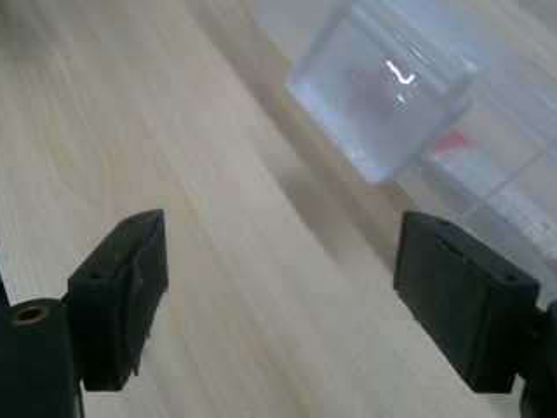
The camera sees the point at (436, 286) at a depth of 0.087 m.
Seen from the camera, the latch at (385, 96) lies at a depth of 0.155 m.
The distance from the point at (312, 96) to the latch at (385, 96) is 0.034 m.
Measured from the camera, the point at (286, 239) sits behind the point at (312, 96) by 0.029 m.
The difference in camera distance, the point at (253, 47) minus the point at (538, 215), is 0.046 m.
Measured from the camera, the point at (51, 211) is 0.207 m away.
Relative to the camera, the point at (21, 164) sits at a depth of 0.218 m.
